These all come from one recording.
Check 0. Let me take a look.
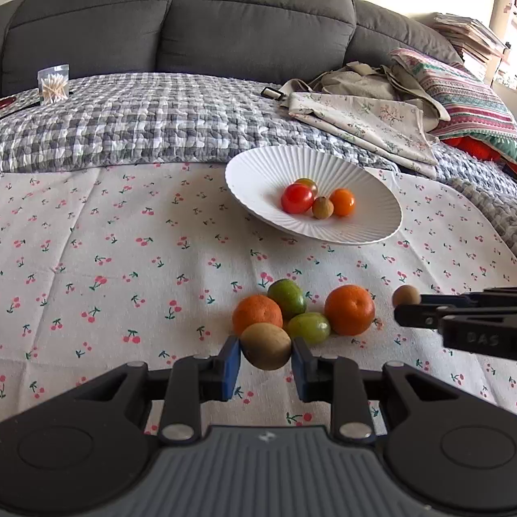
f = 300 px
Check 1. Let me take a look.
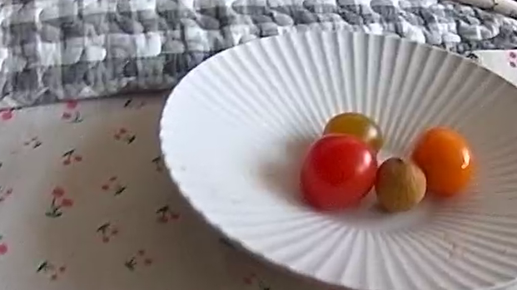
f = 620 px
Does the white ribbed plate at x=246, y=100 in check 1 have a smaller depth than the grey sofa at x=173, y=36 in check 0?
Yes

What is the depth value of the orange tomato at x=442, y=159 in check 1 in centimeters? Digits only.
30.2

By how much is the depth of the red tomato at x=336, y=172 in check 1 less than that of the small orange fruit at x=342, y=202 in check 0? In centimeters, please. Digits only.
5.2

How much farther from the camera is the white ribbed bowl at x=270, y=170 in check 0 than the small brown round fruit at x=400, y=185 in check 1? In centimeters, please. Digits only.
8.9

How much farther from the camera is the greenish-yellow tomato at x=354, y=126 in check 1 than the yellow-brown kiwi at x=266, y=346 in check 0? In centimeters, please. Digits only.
18.7

